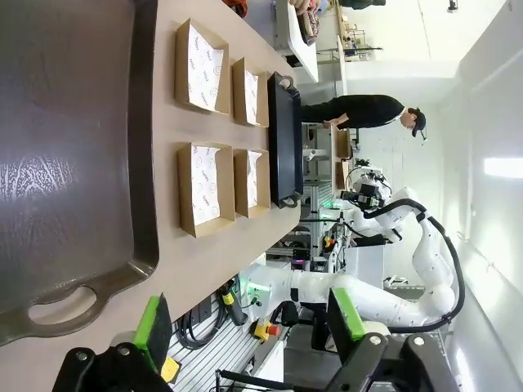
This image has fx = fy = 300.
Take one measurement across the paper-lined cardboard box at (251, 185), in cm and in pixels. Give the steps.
Physical span ≈ 15.0 cm
Edge pixels: (250, 150), (253, 216)
Span in pixels = √((253 - 250)² + (216 - 150)²) = 66 px
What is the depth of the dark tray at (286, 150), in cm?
94.4
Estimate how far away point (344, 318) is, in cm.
10.8
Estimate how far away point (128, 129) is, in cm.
32.9
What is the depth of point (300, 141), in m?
1.019
